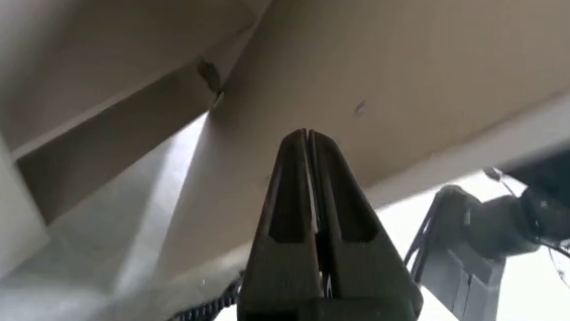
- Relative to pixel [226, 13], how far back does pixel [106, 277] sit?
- 4.6 inches
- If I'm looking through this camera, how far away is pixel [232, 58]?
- 24.7 inches
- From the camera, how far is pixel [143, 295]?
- 26.0 inches
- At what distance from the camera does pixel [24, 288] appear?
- 21.8 inches
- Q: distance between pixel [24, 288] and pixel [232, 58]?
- 21.2 inches
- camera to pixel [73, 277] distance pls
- 23.5 inches
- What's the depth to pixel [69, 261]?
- 23.6 inches
